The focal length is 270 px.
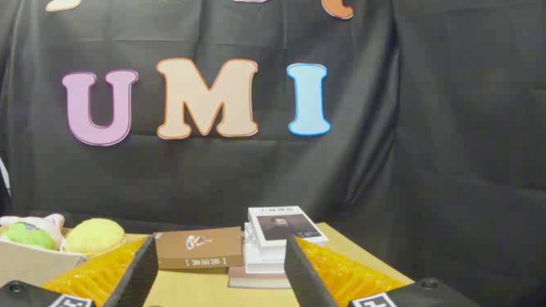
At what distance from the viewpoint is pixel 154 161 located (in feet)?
3.105

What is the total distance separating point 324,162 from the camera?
1081 mm

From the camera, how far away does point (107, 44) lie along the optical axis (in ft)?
2.727

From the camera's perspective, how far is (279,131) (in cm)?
104.8

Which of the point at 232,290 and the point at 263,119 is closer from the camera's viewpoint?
the point at 232,290

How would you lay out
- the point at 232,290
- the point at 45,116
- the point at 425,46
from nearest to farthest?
the point at 232,290 < the point at 45,116 < the point at 425,46

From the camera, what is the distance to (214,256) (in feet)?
1.907

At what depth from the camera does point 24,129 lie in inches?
29.68

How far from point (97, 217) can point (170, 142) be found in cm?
48.4

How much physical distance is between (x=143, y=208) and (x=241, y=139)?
1.658ft

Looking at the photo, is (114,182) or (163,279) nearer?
(163,279)

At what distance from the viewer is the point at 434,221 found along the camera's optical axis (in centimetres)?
88.4

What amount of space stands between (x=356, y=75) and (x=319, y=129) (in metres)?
0.317

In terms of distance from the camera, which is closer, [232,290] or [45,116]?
[232,290]

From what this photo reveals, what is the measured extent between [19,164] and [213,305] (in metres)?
1.026

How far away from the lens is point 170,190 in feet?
3.199

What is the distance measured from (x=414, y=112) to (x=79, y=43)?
1.449 meters

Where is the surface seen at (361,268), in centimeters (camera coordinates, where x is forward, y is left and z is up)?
(11.0, -4.3, -6.1)

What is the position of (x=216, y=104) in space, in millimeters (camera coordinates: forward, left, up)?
(974, 212, 211)

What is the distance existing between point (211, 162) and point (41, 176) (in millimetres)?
745

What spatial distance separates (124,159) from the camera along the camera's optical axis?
0.914 m

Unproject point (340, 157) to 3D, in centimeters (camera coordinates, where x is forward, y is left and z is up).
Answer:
(106.9, -27.7, -2.1)

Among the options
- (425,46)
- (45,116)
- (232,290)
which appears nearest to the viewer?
(232,290)
